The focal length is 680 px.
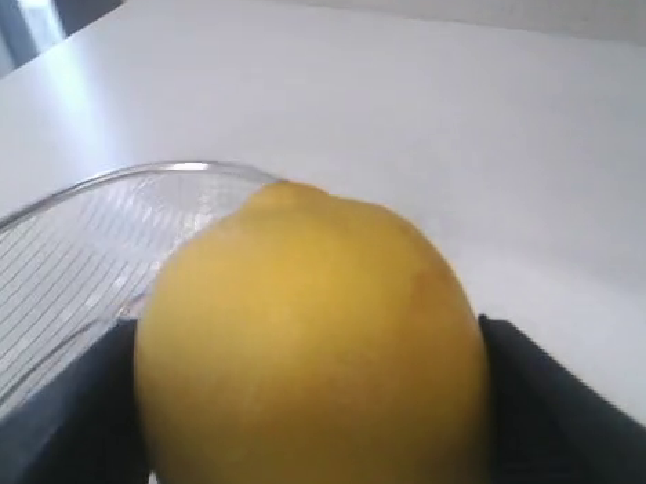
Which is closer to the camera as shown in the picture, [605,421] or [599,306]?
[605,421]

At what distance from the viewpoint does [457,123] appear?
52.4cm

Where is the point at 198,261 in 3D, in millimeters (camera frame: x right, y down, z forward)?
(-18, 3, 100)

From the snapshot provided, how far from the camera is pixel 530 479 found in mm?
95

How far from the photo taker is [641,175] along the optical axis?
1.507ft

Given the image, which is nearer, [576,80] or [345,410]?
[345,410]

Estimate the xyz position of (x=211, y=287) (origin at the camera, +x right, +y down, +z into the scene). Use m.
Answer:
(-0.016, 0.006, 0.096)

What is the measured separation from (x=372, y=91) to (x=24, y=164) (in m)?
0.284

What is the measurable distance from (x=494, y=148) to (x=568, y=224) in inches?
3.67

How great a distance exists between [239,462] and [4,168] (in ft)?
1.562

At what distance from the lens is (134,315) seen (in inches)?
15.09

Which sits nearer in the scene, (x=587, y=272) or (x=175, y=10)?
(x=587, y=272)

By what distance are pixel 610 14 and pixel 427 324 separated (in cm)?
66.8

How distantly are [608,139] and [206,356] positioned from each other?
469 mm

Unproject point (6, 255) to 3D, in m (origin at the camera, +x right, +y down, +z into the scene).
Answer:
(-0.164, 0.007, 0.351)

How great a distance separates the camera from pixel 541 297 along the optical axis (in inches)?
15.16

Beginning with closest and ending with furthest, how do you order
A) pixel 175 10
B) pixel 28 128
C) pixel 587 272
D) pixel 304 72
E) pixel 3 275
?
1. pixel 3 275
2. pixel 587 272
3. pixel 28 128
4. pixel 304 72
5. pixel 175 10

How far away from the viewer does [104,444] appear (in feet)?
0.304

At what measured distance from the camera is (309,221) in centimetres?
10.2

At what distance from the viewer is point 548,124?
514mm

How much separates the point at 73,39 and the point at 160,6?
0.372ft

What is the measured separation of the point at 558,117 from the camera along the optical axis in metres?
0.522

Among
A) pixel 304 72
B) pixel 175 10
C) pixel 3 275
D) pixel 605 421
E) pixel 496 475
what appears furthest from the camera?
pixel 175 10
